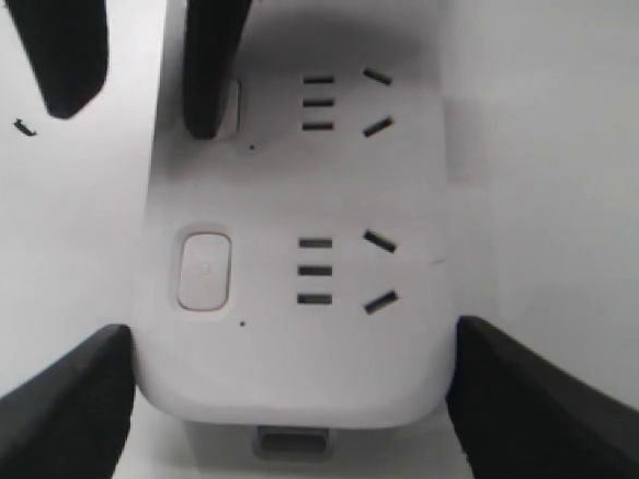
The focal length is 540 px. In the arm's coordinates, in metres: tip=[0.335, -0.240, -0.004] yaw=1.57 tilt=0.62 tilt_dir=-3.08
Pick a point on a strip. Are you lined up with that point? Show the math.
Strip: at (288, 362)
Spot straight below the gripper: (293, 382)
Offset right in the image ≈ -0.001 m
Offset up in the image ≈ 0.004 m
Image right, in the arm's axes = (cos(yaw), sin(yaw)) = (cos(1.57), sin(1.57)) = (0.001, 1.000)
Image up, in the arm's axes = (-sin(yaw), cos(yaw)) = (-1.000, 0.001)
Move = offset right × image right + offset up × image up = -0.001 × (0.001, 1.000) + 0.004 × (-1.000, 0.001) = (-0.004, -0.001) m
Target = tip + move = (0.335, -0.240) + (-0.004, -0.001) = (0.331, -0.241) m
Distance to move = √((-0.004)² + (-0.001)²) = 0.004 m
Lined up (within 0.02 m)? 0.004 < 0.02, so yes
